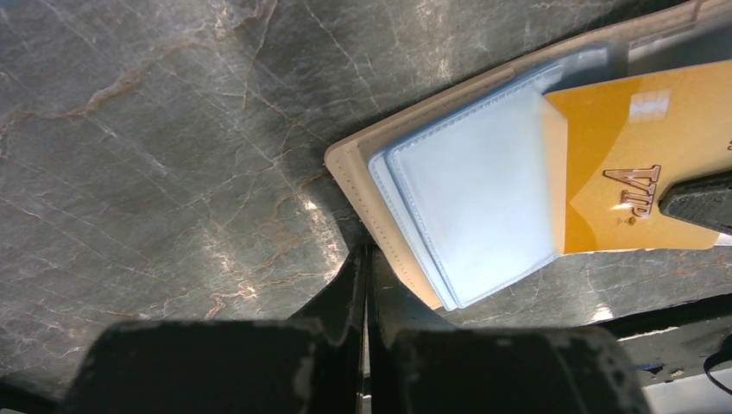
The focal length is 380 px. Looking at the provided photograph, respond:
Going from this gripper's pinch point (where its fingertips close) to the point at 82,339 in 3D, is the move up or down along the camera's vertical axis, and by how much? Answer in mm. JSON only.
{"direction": "down", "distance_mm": 40}

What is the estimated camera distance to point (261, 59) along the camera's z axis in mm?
92

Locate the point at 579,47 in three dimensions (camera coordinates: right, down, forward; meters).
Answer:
(0.056, -0.044, 0.100)

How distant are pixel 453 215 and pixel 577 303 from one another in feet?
0.42

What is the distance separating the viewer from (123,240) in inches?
5.04

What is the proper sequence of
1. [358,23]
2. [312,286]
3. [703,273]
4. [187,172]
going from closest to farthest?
1. [358,23]
2. [187,172]
3. [312,286]
4. [703,273]

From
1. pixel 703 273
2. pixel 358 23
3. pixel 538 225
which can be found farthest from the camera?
pixel 703 273

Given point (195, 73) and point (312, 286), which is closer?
point (195, 73)

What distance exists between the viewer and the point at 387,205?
0.404 feet

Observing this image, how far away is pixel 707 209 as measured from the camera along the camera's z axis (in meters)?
0.12

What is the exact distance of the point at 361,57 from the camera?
9.6 centimetres

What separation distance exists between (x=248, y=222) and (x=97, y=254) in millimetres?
55

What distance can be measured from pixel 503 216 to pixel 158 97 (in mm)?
113

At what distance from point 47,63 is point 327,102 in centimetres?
6.6

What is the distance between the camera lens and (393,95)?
0.10 meters

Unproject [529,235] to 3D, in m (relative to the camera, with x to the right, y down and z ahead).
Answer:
(0.060, 0.010, 0.142)

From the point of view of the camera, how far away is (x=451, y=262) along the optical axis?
0.14 meters

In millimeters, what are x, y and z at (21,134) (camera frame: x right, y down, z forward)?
(-92, -20, 97)

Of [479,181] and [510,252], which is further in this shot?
[510,252]

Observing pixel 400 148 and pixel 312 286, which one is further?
pixel 312 286

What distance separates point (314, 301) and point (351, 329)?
20mm

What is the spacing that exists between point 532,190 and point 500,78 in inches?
1.70

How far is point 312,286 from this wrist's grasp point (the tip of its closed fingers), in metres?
0.03

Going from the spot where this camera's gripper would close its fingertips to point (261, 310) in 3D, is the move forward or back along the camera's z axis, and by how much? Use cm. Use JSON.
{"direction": "forward", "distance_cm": 2.1}

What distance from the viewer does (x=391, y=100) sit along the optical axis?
10.5cm

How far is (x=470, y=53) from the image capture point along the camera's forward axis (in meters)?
0.10

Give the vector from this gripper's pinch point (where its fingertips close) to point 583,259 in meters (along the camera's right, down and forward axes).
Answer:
(0.103, 0.006, 0.028)
